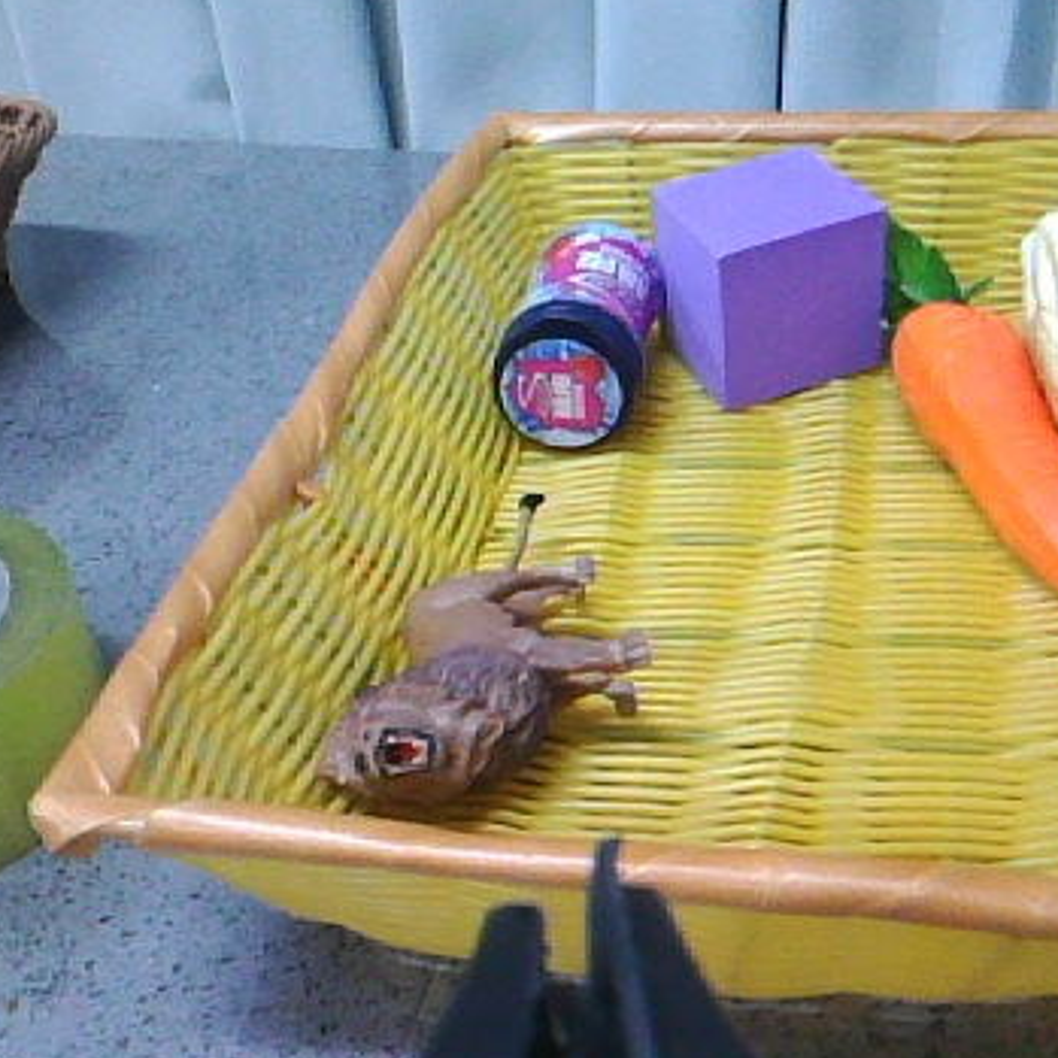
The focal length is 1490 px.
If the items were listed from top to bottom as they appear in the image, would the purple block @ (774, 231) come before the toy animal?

yes

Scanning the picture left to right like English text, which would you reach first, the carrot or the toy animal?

the toy animal

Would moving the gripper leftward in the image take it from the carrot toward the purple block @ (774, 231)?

yes

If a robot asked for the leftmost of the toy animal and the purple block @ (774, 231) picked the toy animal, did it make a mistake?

no

